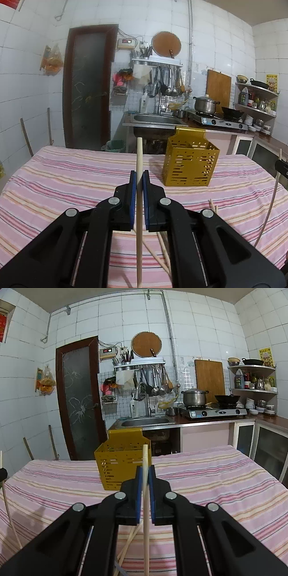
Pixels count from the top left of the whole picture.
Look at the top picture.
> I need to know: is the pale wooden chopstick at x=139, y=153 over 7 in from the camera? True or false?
False.
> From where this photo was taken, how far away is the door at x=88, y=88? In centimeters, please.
Around 148.1 cm.
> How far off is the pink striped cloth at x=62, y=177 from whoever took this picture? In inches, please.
Around 14.1 in.
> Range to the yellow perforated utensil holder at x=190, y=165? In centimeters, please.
Around 37.4 cm.
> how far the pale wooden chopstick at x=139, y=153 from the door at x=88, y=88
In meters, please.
Around 1.646 m.
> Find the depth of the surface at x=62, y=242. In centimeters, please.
Around 3.8 cm.
